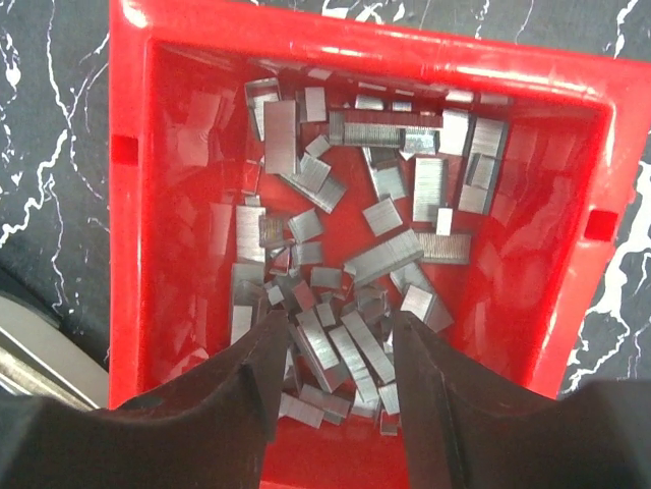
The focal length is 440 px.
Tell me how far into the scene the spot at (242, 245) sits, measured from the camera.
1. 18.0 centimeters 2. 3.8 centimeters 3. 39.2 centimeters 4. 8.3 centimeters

1

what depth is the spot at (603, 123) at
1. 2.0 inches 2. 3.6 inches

2

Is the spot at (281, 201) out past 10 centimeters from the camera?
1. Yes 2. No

1

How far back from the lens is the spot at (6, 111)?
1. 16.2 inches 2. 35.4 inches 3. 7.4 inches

3

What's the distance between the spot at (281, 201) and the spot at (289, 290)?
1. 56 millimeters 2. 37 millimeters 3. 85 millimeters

2

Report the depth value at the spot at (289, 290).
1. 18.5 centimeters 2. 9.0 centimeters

1

